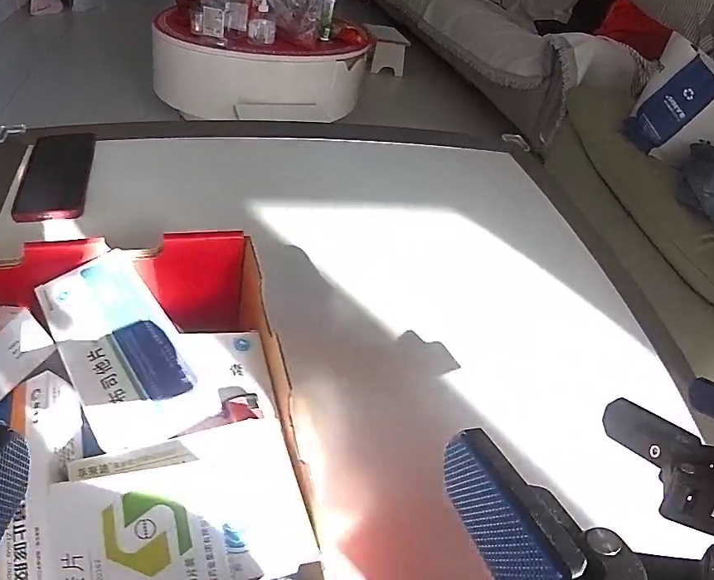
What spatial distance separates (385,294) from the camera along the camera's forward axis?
1.407 ft

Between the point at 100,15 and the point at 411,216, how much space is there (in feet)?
9.17

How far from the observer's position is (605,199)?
3.963ft

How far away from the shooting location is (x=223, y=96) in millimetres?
1386

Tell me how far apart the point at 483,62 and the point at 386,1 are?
1.13 meters

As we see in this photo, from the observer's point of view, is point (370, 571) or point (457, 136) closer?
point (370, 571)

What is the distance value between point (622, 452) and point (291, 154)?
45.8 cm

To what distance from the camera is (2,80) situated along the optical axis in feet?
5.32

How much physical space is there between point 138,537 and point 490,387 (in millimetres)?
281

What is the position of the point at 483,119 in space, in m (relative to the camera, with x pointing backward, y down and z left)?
(-2.046, -0.706, -0.567)

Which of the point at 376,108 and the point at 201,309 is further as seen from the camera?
the point at 376,108

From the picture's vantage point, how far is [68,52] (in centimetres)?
189.7

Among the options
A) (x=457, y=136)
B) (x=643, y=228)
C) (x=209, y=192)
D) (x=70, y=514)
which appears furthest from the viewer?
(x=643, y=228)

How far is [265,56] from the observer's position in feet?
4.27

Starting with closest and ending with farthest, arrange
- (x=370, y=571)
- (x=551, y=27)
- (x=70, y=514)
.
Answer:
(x=70, y=514), (x=370, y=571), (x=551, y=27)

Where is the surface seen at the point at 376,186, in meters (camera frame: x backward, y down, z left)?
(-0.553, -0.113, -0.023)

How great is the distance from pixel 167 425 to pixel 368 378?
18.1 centimetres

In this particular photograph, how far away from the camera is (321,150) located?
591 mm

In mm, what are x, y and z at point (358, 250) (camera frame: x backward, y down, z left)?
(-464, -36, -2)

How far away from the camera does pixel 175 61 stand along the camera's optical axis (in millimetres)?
1359

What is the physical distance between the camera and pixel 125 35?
6.959ft

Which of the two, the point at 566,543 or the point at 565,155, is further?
the point at 565,155

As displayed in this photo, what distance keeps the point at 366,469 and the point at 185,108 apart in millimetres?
1428
